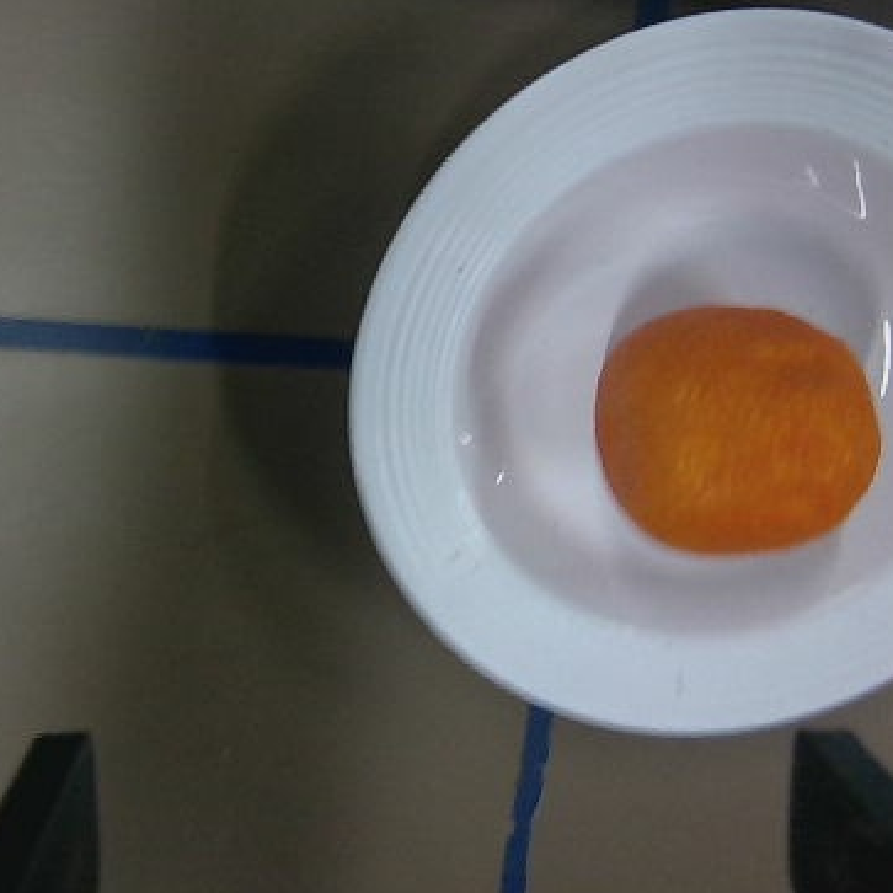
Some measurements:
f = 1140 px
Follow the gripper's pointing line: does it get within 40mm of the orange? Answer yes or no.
no
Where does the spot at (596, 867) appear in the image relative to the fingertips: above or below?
below
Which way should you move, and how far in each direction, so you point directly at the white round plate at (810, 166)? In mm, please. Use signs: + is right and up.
[119, 93]
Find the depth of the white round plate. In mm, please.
320
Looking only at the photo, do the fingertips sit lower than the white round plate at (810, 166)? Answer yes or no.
yes
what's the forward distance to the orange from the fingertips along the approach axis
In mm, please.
145
